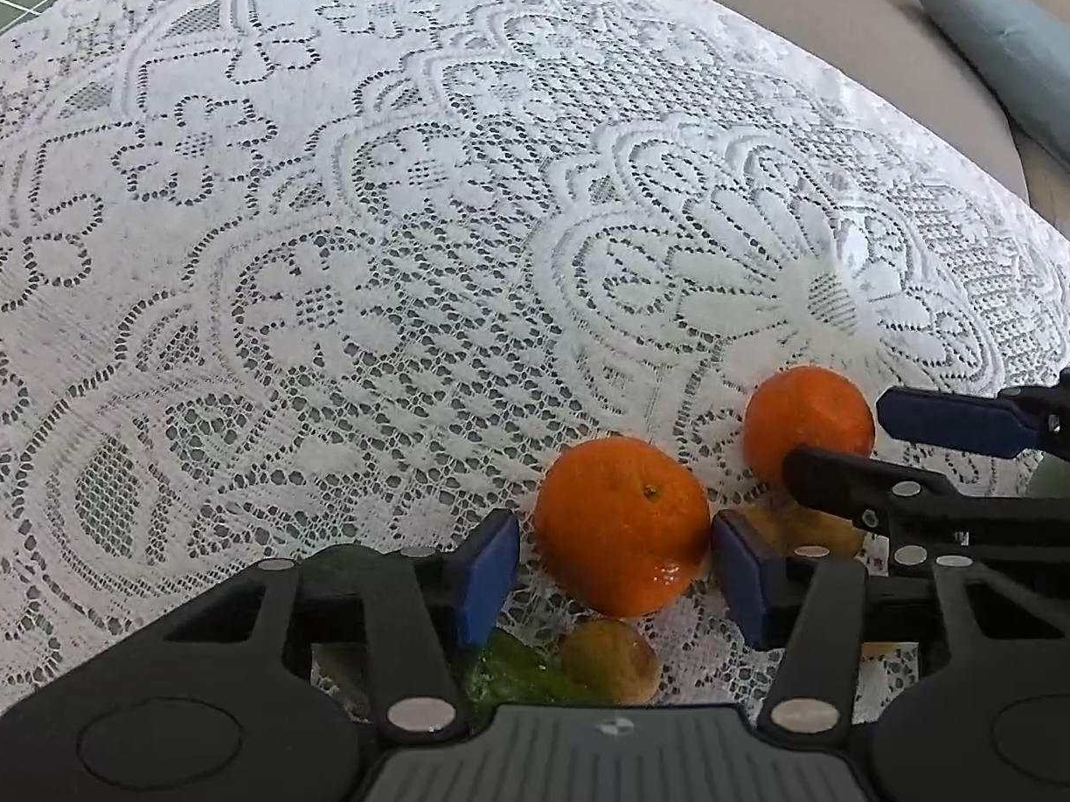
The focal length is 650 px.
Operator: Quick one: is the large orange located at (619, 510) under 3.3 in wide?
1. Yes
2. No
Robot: 1
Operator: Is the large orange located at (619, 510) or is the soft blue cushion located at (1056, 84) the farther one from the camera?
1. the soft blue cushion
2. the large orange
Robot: 1
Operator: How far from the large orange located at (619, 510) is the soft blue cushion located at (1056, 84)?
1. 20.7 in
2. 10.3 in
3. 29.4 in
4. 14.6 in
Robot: 3
